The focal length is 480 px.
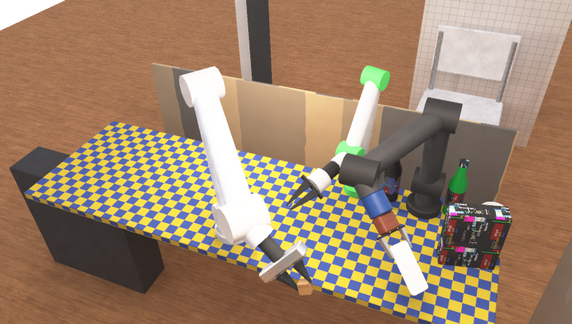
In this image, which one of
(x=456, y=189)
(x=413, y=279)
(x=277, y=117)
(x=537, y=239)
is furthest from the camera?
(x=537, y=239)

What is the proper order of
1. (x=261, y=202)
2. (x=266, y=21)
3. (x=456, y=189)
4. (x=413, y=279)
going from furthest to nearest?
1. (x=266, y=21)
2. (x=456, y=189)
3. (x=413, y=279)
4. (x=261, y=202)

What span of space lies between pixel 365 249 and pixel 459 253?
292 millimetres

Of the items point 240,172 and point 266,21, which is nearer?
point 240,172

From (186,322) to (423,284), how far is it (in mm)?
1253

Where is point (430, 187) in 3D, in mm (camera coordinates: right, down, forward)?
(485, 87, 1607)

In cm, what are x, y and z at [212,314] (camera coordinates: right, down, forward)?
(-33.7, 70.0, 219.6)

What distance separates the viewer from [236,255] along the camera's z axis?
1571 millimetres

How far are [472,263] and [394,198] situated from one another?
0.363 m

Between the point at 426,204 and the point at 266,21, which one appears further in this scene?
the point at 266,21

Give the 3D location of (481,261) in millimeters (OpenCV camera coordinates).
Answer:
(610, 310, 1484)

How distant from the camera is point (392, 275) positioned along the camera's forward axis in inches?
58.73

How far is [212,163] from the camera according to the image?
4.163ft

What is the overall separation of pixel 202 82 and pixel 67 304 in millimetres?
1498

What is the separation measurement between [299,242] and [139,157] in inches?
42.03

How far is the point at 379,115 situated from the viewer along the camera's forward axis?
207.6cm

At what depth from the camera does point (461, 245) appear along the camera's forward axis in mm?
1455

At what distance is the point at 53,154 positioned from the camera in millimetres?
2141

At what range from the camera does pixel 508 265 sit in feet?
7.797

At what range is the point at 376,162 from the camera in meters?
1.338

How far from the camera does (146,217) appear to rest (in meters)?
1.723

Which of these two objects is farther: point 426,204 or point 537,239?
point 537,239

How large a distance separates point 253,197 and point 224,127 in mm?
229
